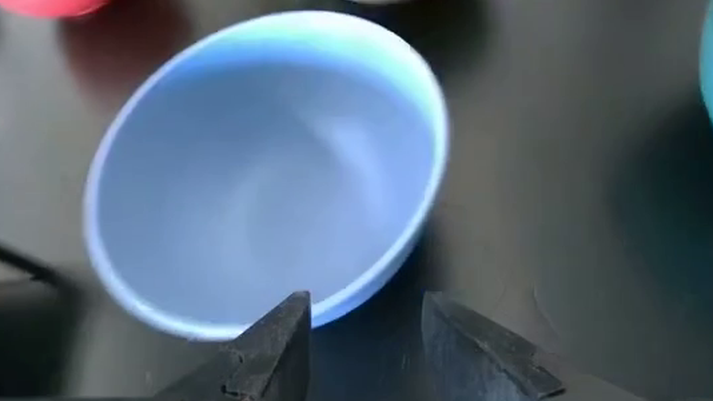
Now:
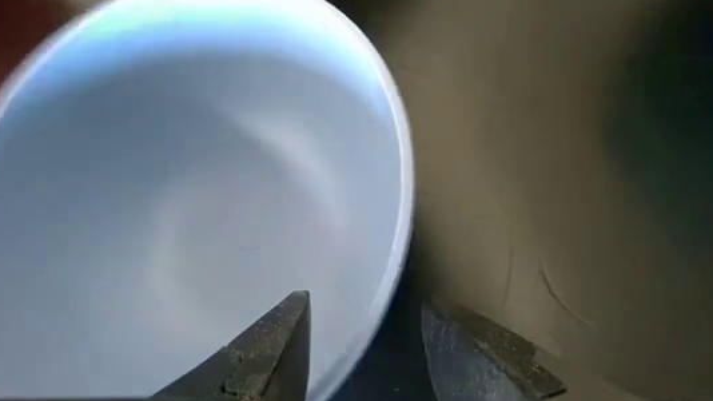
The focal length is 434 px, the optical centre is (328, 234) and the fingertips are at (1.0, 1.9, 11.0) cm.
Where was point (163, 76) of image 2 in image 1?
[270, 80]
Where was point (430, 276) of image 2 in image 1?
[436, 274]
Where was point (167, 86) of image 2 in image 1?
[271, 87]
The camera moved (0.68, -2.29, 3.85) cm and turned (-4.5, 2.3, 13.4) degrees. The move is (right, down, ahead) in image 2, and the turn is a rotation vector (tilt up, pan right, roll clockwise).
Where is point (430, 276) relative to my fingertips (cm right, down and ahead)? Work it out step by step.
Match in image 1: (436, 274)
Lens distortion: small
With the camera's turn undone = (436, 274) rotated by (4.5, -2.3, -13.4) degrees = (420, 216)
Parallax in y = 216 - 276 = -60 px
Pixels from centre = 216 - 234 = -18 px
Depth = (focal length * move down - pixels from centre * move ahead) / parallax = (434 * (-2.29) - (-18) * 3.85) / (-60) = (-993.86 - (-69.3)) / (-60) = -924.56 / (-60) = 15.4 cm
Right of the camera = (x - centre x) * depth / focal length = (430 - 328) * 15.4 / 434 = 3.6 cm
Down from the camera = (y - centre y) * depth / focal length = (276 - 234) * 15.4 / 434 = 1.5 cm
From the fingertips = (right, down, depth) - fingertips = (3.6, 1.5, 15.4) - (1.0, 1.9, 11.0) = (2.6, -0.4, 4.4) cm
Between the fingers? no
